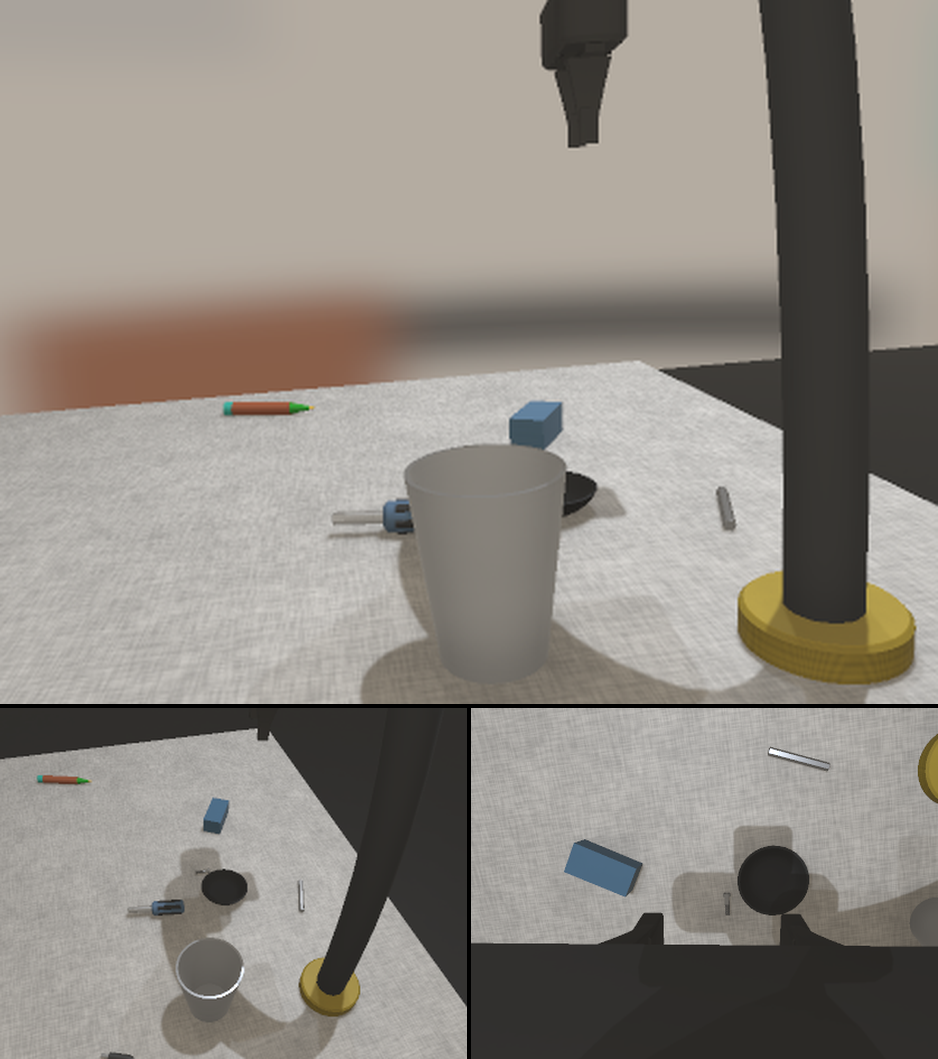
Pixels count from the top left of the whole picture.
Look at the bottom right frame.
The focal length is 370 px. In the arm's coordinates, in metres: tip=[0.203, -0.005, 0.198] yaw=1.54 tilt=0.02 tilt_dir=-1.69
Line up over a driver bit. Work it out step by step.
Driver bit: pixel (798, 758)
Where the gripper would land: (728, 839)
Offset right in the image ≈ 0.077 m
Offset up in the image ≈ 0.092 m
Image right, in the arm's axes = (cos(yaw), sin(yaw)) = (cos(1.54), sin(1.54)) = (0.031, 1.000)
Image up, in the arm's axes = (-sin(yaw), cos(yaw)) = (-1.000, 0.031)
Move = offset right · image right + offset up · image up = 0.077 · (0.031, 1.000) + 0.092 · (-1.000, 0.031) = (-0.090, 0.080) m
New position = tip + move = (0.203, -0.005) + (-0.090, 0.080) = (0.113, 0.075) m
Length of the move = √((-0.090)² + 0.080²) = 0.120 m
Already lined up (within 0.02 m)? 0.120 ≥ 0.02, so no
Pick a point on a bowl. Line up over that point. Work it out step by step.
Bowl: pixel (772, 880)
Where the gripper would land: (728, 839)
Offset right in the image ≈ 0.054 m
Offset up in the image ≈ -0.048 m
Image right, in the arm's axes = (cos(yaw), sin(yaw)) = (cos(1.54), sin(1.54)) = (0.031, 1.000)
Image up, in the arm's axes = (-sin(yaw), cos(yaw)) = (-1.000, 0.031)
Move = offset right · image right + offset up · image up = 0.054 · (0.031, 1.000) + (-0.048) · (-1.000, 0.031) = (0.050, 0.053) m
New position = tip + move = (0.203, -0.005) + (0.050, 0.053) = (0.253, 0.048) m
Length of the move = √(0.050² + 0.053²) = 0.073 m
Already lined up (within 0.02 m)? 0.073 ≥ 0.02, so no
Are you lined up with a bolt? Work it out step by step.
Bolt: pixel (727, 900)
Where the gripper would land: (728, 839)
Offset right in the image ≈ -0.002 m
Offset up in the image ≈ -0.073 m
Image right, in the arm's axes = (cos(yaw), sin(yaw)) = (cos(1.54), sin(1.54)) = (0.031, 1.000)
Image up, in the arm's axes = (-sin(yaw), cos(yaw)) = (-1.000, 0.031)
Move = offset right · image right + offset up · image up = -0.002 · (0.031, 1.000) + (-0.073) · (-1.000, 0.031) = (0.073, -0.004) m
New position = tip + move = (0.203, -0.005) + (0.073, -0.004) = (0.276, -0.009) m
Length of the move = √(0.073² + (-0.004)²) = 0.073 m
Lined up (within 0.02 m)? 0.073 ≥ 0.02, so no
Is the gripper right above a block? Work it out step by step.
Block: pixel (603, 868)
Where the gripper would land: (728, 839)
Offset right in the image ≈ -0.141 m
Offset up in the image ≈ -0.029 m
Image right, in the arm's axes = (cos(yaw), sin(yaw)) = (cos(1.54), sin(1.54)) = (0.031, 1.000)
Image up, in the arm's axes = (-sin(yaw), cos(yaw)) = (-1.000, 0.031)
Move = offset right · image right + offset up · image up = -0.141 · (0.031, 1.000) + (-0.029) · (-1.000, 0.031) = (0.025, -0.142) m
New position = tip + move = (0.203, -0.005) + (0.025, -0.142) = (0.228, -0.147) m
Length of the move = √(0.025² + (-0.142)²) = 0.144 m
Lined up (within 0.02 m)? 0.144 ≥ 0.02, so no
